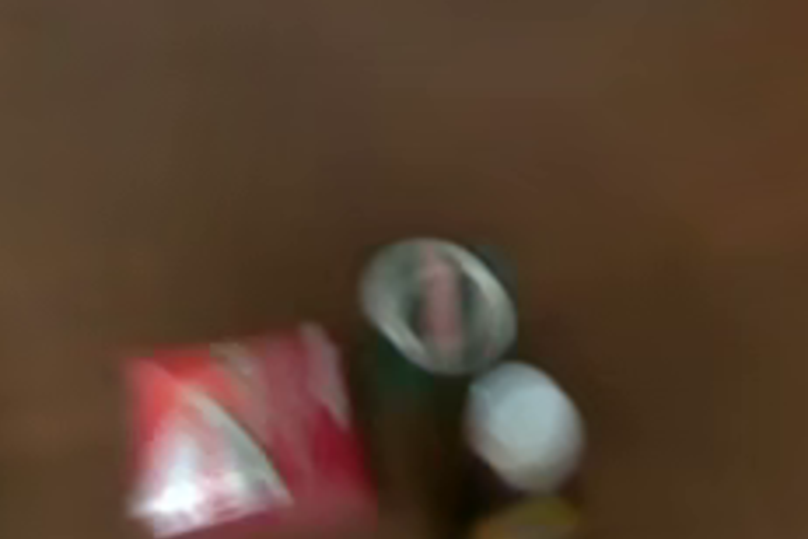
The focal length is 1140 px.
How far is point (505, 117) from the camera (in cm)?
58.8
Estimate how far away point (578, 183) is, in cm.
56.5
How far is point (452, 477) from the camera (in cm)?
46.7
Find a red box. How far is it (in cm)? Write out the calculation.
Location: (246, 435)
Opposite edges: (133, 452), (351, 421)
Span in pixels = √((351 - 133)² + (452 - 421)²) = 220 px
True span ≈ 8.4 cm
Distance from the camera = focal length × true span / span in pixels = 1140 × 8.4 / 220 = 43.5 cm
